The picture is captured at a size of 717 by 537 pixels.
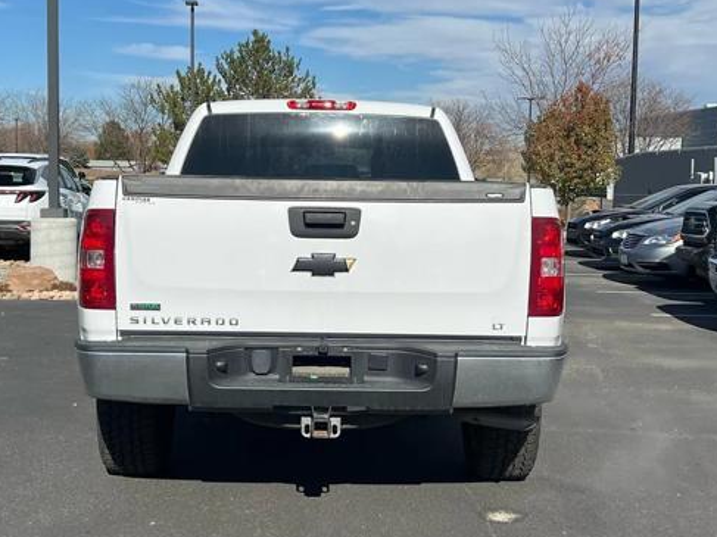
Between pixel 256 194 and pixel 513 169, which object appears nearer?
pixel 256 194

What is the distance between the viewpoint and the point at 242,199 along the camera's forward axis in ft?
12.2

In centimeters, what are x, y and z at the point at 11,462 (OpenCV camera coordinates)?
(-194, 109, 495)

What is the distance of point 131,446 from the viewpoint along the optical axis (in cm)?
449

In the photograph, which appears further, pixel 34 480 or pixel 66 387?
pixel 66 387

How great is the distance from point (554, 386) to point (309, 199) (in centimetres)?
133

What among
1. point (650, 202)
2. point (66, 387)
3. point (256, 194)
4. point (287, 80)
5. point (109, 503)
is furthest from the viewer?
point (287, 80)

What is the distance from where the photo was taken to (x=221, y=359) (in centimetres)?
375

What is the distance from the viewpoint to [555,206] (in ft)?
12.9

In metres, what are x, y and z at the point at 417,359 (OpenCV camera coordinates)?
(0.25, 0.38, 3.79)

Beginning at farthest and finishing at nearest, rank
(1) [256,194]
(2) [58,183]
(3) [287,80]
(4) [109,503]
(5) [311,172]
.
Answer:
(3) [287,80] → (2) [58,183] → (5) [311,172] → (4) [109,503] → (1) [256,194]

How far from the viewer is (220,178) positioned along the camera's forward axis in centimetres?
374

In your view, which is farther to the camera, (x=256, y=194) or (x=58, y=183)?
(x=58, y=183)

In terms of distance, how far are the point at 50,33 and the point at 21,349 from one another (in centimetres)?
610

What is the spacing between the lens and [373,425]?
4156 mm

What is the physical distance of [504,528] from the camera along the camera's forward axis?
4.18 metres

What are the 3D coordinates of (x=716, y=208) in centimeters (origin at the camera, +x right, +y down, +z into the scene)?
(467, -79, 1182)

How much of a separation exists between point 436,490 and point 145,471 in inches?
59.7

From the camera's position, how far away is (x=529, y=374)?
3.80 meters

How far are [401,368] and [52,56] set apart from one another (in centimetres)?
1016

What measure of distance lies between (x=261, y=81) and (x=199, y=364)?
3701cm

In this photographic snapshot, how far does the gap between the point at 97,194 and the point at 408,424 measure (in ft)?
9.44

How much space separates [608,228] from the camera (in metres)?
16.9
